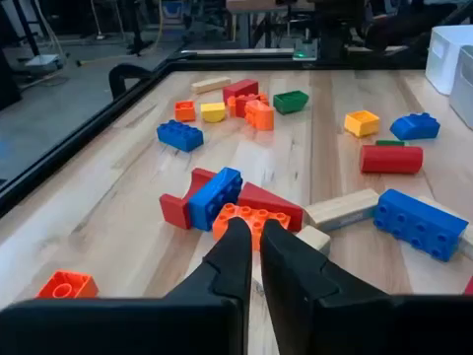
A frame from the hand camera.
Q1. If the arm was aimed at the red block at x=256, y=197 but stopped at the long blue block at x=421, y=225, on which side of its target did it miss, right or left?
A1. Right.

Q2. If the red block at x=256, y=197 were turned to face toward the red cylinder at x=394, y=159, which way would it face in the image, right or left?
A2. Right.

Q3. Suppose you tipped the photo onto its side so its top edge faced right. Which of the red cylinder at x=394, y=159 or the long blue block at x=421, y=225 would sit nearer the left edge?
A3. The long blue block.

